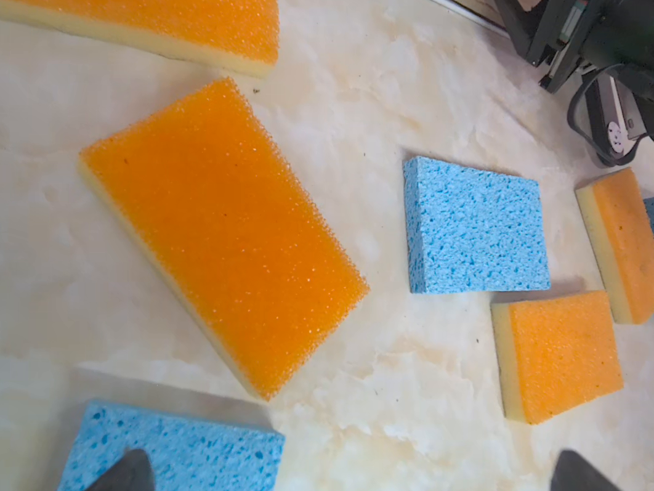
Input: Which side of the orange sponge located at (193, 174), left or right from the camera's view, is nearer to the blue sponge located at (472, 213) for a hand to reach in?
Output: right
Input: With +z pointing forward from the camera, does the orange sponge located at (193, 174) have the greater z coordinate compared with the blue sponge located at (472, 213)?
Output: no
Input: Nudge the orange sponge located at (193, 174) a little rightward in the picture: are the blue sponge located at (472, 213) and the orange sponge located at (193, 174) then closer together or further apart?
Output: closer together
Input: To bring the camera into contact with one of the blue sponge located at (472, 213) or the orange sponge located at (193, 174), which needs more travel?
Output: the blue sponge
